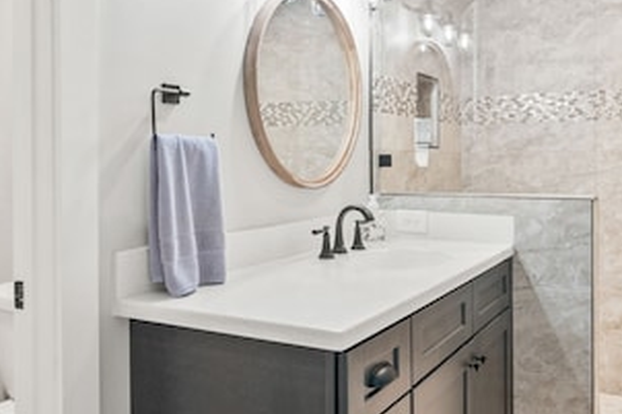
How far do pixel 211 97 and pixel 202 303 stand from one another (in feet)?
2.04

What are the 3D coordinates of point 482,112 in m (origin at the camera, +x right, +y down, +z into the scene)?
(0.87, -0.48, 3.02)

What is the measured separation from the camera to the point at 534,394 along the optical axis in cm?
225

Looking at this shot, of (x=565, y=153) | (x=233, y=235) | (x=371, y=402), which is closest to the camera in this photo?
(x=371, y=402)

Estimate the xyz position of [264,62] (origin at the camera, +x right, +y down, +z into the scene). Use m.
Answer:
(-0.15, -0.47, 1.98)

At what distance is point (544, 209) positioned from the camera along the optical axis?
7.15 feet

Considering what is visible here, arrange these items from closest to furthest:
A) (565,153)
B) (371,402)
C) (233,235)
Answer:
(371,402) < (233,235) < (565,153)

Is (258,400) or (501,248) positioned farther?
(501,248)

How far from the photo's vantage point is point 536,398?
2249 mm

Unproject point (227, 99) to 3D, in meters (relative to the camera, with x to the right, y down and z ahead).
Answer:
(-0.25, -0.32, 1.84)

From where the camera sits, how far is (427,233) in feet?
8.16

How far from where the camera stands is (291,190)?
2145mm

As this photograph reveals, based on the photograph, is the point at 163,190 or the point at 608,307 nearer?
the point at 163,190

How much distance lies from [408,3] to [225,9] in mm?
1195

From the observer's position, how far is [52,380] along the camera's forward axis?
1390 millimetres

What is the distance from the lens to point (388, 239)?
8.27 feet

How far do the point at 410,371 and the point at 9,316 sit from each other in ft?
4.67

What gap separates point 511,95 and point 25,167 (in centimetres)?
234

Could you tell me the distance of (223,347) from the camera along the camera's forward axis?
1367 millimetres

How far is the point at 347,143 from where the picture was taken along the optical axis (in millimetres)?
2426

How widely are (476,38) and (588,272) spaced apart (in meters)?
1.39

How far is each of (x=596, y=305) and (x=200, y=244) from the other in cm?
140

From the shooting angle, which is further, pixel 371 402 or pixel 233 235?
pixel 233 235
